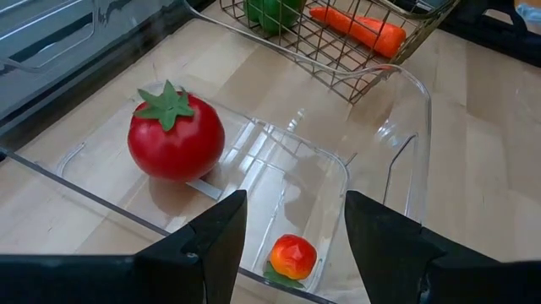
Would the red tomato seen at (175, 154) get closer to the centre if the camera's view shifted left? yes
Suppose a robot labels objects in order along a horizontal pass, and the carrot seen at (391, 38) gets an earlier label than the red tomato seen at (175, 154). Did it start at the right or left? right
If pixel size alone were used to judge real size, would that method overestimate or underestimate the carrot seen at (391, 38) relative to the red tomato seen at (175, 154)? underestimate
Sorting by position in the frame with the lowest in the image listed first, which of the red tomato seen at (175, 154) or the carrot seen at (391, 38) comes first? the red tomato
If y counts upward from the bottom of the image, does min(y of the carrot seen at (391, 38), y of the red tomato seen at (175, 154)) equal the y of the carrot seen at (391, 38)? no
